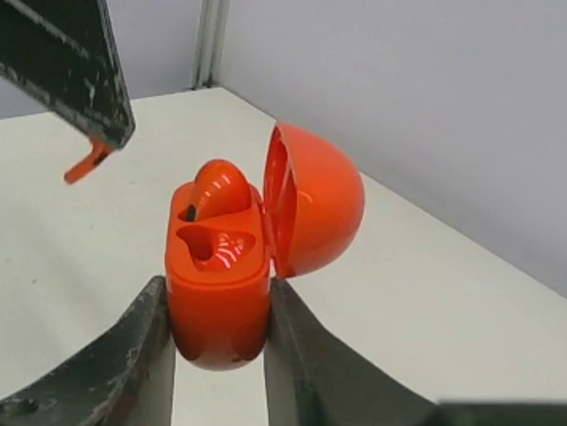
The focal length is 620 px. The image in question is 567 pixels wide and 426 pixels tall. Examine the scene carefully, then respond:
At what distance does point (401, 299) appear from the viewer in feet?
1.876

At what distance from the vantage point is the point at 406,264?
0.623 meters

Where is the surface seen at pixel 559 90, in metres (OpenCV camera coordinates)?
(0.262, -0.117, 0.615)

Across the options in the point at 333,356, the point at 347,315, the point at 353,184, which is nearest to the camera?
the point at 333,356

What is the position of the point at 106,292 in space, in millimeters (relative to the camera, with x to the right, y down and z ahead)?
(-143, 65, 491)

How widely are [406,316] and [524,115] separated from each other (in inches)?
9.81

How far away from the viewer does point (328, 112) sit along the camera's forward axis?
825mm

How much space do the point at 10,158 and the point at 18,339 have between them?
0.896 ft

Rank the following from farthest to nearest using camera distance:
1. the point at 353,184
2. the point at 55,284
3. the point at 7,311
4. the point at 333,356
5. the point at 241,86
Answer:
the point at 241,86 > the point at 55,284 > the point at 7,311 > the point at 353,184 > the point at 333,356

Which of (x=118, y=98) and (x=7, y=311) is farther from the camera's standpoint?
(x=7, y=311)

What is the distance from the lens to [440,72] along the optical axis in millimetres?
699

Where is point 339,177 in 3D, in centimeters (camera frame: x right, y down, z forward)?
(1.0, -0.7, 12.0)

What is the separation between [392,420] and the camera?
71 mm

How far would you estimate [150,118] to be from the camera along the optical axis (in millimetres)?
788

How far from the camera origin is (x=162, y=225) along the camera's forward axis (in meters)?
0.588

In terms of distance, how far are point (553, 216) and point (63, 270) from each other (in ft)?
1.562

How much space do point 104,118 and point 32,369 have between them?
247mm

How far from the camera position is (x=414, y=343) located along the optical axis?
52.1cm

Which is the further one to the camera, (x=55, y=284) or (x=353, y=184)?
(x=55, y=284)

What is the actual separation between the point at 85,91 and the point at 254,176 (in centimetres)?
48.9

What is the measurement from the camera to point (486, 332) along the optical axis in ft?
1.822

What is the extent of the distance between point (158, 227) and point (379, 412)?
0.529m

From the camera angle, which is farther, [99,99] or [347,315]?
[347,315]
